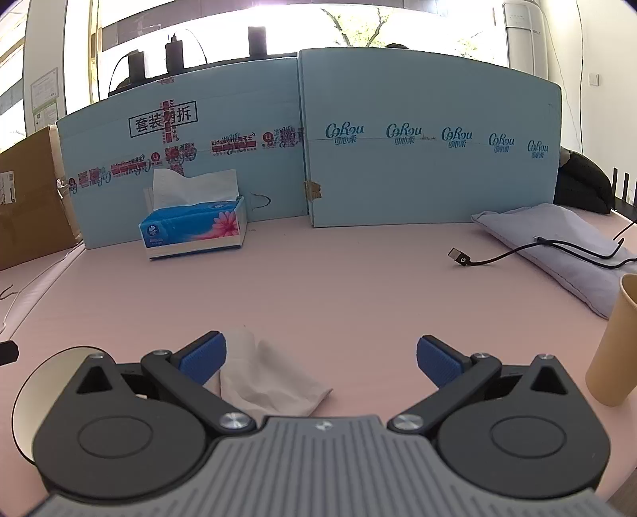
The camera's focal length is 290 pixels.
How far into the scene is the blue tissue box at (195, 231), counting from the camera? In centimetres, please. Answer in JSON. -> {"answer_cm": 39.8}
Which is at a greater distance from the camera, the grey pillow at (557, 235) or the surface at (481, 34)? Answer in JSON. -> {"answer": "surface at (481, 34)"}
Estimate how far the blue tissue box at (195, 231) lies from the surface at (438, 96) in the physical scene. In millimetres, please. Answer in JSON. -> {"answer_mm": 412}
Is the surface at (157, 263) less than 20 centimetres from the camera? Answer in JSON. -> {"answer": false}
